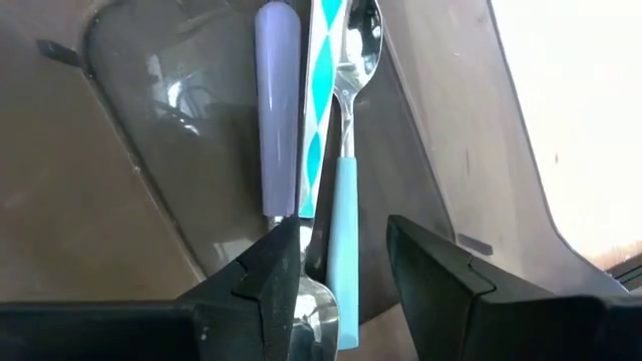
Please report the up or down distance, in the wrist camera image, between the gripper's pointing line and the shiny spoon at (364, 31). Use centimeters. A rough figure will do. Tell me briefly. Should be 7 cm up.
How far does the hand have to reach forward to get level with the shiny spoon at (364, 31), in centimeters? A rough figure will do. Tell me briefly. 6 cm.
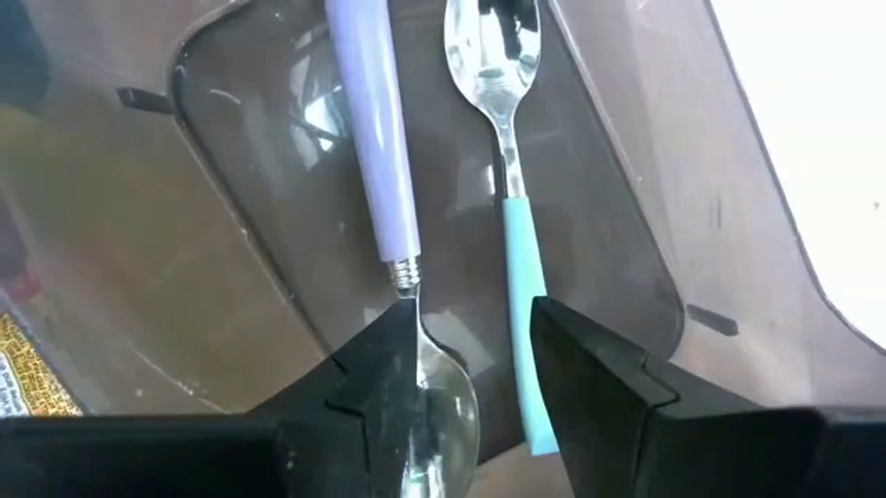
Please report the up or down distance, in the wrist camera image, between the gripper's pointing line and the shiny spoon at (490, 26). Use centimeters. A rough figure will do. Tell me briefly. Should be 7 cm up.
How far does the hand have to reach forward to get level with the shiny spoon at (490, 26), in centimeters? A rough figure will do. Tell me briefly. 6 cm.
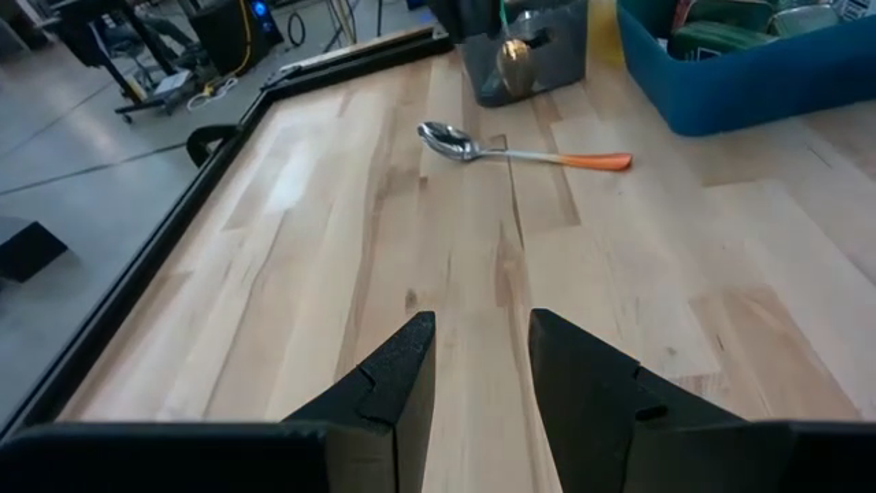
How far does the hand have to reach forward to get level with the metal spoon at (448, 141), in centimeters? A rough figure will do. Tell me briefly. 35 cm.
